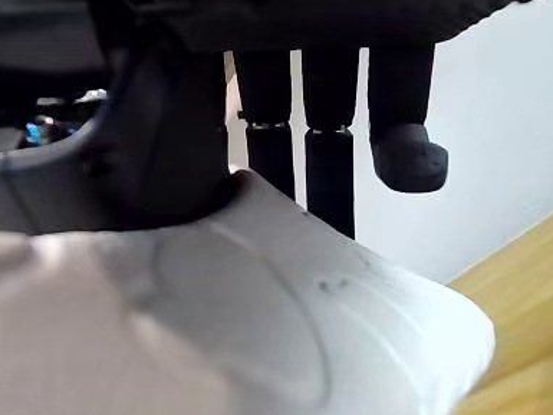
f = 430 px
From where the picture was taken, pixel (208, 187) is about 84 mm away.
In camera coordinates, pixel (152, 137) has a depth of 62 mm.
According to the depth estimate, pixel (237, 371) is 63 mm from the camera.
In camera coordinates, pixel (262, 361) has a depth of 66 mm.
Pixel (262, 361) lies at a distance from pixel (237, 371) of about 4 mm.
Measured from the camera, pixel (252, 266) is 80 mm away.
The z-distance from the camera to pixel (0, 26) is 49 mm.
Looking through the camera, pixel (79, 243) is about 61 mm away.
